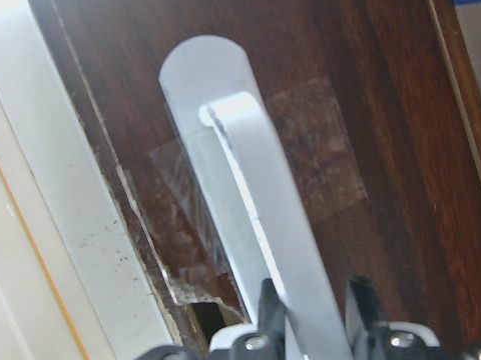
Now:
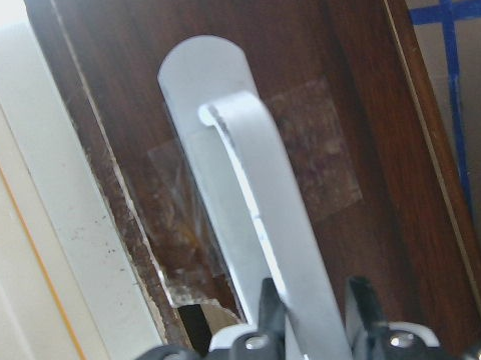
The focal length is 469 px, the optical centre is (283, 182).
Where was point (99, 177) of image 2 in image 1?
[109, 179]
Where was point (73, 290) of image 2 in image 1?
[83, 302]
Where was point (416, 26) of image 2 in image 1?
[458, 6]
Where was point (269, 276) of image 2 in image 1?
moved
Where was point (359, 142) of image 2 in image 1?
[394, 137]
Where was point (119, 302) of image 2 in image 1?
[133, 314]
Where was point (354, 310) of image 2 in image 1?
on the gripper
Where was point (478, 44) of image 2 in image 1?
out of view
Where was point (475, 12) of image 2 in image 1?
out of view
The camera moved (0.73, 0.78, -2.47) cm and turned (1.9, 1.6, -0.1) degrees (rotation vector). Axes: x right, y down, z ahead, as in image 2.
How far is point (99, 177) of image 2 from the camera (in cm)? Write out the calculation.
In image 1: (109, 179)
Lens distortion: small
Corrected for the turn = (109, 179) rotated by (-1.9, -1.6, 0.1) degrees = (94, 194)
Shift in y = 194 - 177 = 17 px
Pixels from centre = 194 - 182 = 12 px
Depth = (focal length * move down - pixels from centre * move ahead) / shift = (469 * 0.78 - 12 * (-2.47)) / 17 = (365.82 - (-29.64)) / 17 = 395.46 / 17 = 23.3 cm
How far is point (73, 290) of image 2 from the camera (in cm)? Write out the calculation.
In image 1: (83, 302)
Lens distortion: small
Corrected for the turn = (83, 302) rotated by (-1.9, -1.6, 0.1) degrees = (65, 320)
Shift in y = 320 - 290 = 30 px
Pixels from centre = 320 - 182 = 138 px
Depth = (focal length * move down - pixels from centre * move ahead) / shift = (469 * 0.78 - 138 * (-2.47)) / 30 = (365.82 - (-340.86)) / 30 = 706.68 / 30 = 23.6 cm
